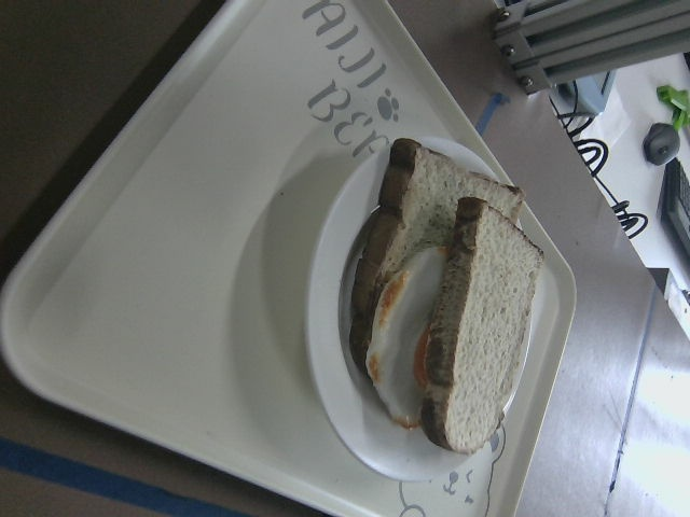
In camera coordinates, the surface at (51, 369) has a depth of 18.9 cm.
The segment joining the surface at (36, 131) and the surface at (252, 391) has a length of 14.7 cm.
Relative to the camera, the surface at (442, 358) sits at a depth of 26.6 cm.
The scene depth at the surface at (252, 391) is 24.9 cm.
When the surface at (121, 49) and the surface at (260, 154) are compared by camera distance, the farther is the surface at (260, 154).
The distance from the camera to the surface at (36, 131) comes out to 18.8 cm.
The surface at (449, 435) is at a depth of 26.8 cm.
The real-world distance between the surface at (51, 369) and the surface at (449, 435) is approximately 19.1 cm.
